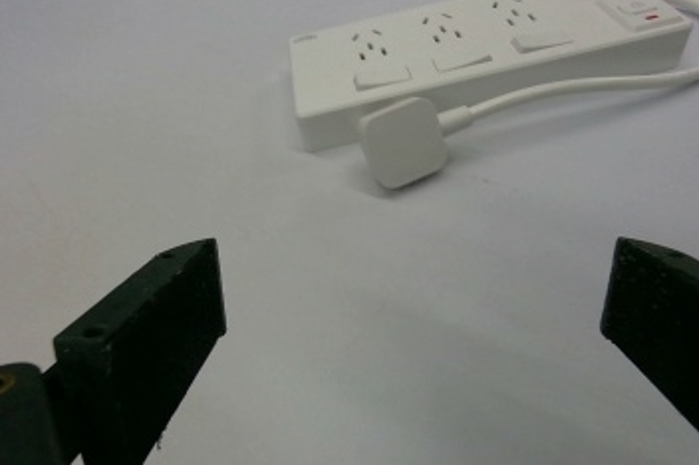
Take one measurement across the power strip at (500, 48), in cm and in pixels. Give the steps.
Actual size: about 20.9 cm
Endpoints: (294, 96), (673, 8)
Size in pixels = sqrt((673 - 294)^2 + (96 - 8)^2) = 389 px
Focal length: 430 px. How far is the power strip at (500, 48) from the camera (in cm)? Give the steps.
Distance from the camera = focal length * actual size / size in pixels = 430 * 20.9 / 389 = 23.1 cm
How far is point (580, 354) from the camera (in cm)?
15.2
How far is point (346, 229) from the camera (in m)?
0.20
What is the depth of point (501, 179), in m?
0.21
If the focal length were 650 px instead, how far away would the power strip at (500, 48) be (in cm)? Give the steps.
Distance from the camera = focal length * actual size / size in pixels = 650 * 20.9 / 389 = 34.9 cm
